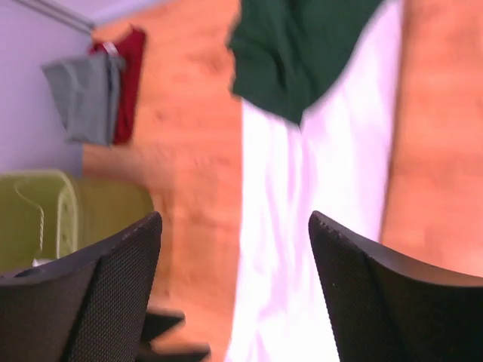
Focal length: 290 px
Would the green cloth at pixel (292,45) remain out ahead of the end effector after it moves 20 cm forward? Yes.
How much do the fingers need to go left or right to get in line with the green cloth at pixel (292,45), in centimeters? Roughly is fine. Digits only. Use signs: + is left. -8
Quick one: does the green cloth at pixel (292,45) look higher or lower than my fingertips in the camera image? Higher.
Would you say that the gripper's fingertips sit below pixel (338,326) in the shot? No.
